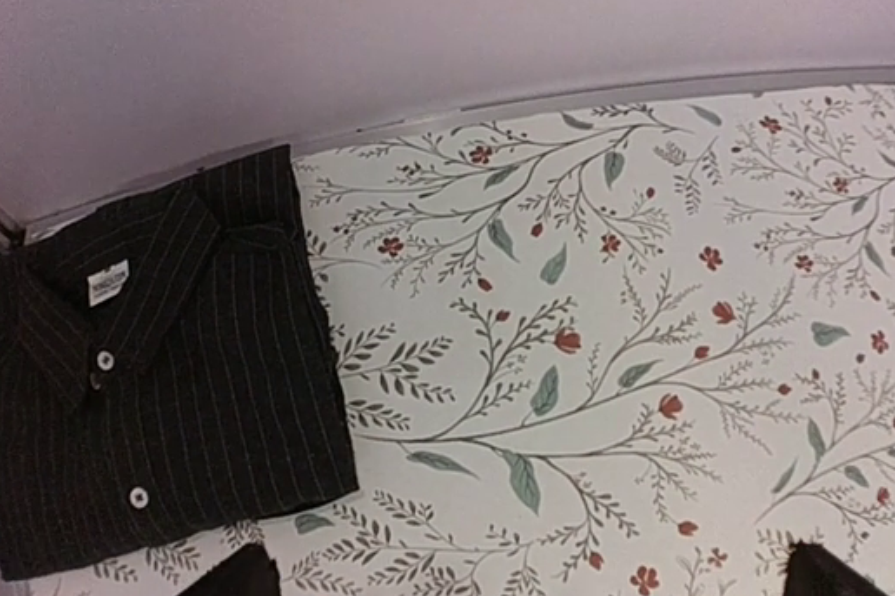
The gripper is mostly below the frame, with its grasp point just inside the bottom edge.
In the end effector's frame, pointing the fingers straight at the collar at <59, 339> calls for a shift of 0.292 m left and 0.068 m down.
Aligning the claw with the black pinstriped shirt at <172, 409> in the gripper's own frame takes 0.198 m left and 0.097 m down.
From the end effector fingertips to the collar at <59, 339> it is 0.350 m.
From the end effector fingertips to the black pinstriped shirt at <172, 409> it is 0.274 m.
